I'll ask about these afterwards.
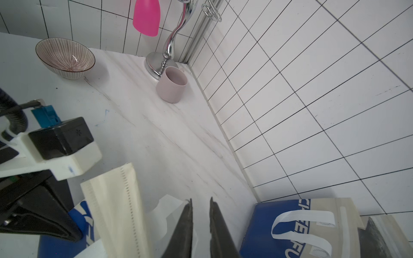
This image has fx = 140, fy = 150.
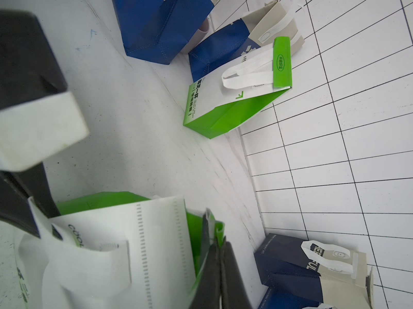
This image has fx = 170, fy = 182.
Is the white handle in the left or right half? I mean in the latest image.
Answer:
Right.
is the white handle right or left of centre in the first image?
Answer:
Right.
